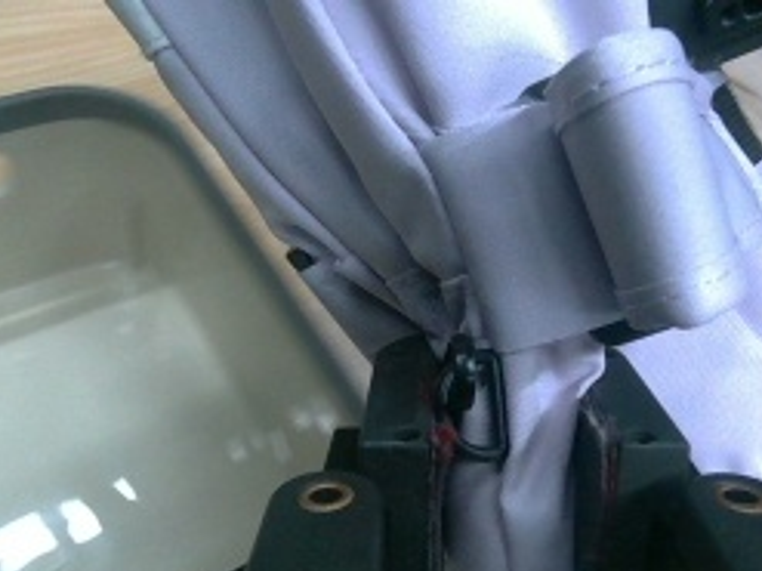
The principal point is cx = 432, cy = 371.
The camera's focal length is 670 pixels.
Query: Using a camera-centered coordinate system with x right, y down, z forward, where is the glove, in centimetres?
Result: (0.9, -2.2, 8.0)
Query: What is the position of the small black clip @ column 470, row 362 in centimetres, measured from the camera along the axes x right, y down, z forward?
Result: (0.5, -0.1, 8.6)
